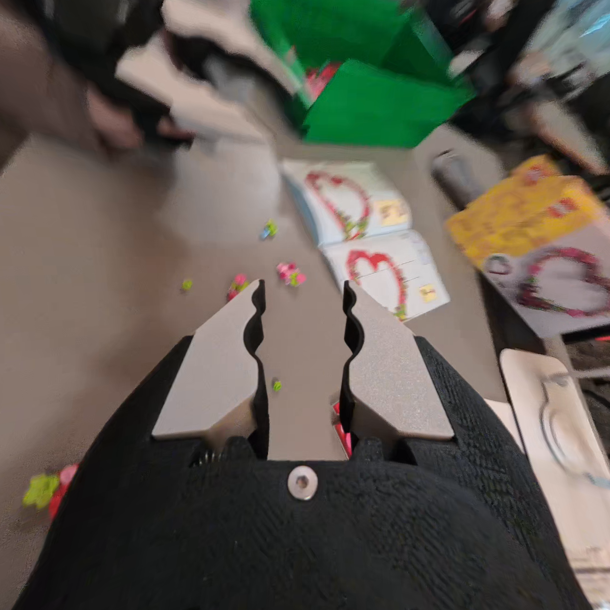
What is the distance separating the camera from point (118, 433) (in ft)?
0.206

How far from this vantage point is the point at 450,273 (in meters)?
0.396

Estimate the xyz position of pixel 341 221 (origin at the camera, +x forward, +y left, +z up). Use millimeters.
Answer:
(317, -45, 104)

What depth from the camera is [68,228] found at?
0.210 metres

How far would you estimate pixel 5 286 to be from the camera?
18.0 centimetres

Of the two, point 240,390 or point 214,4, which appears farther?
point 214,4

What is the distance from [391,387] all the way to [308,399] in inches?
6.89

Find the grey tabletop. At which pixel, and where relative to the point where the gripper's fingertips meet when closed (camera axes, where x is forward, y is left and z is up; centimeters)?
(99, 264), offset (5.6, 16.8, 2.0)

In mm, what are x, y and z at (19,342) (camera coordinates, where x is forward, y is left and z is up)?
(172, 192, -25)

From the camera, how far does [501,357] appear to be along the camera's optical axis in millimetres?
361

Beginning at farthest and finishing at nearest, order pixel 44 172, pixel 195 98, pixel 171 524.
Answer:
1. pixel 44 172
2. pixel 195 98
3. pixel 171 524

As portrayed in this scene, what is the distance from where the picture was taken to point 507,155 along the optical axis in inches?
113.52

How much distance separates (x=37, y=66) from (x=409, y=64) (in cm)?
54.9

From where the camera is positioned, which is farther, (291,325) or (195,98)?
(291,325)

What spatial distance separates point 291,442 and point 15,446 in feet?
0.581

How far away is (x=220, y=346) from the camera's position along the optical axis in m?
0.089

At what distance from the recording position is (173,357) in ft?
0.278

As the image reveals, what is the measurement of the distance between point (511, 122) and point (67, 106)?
3080 mm
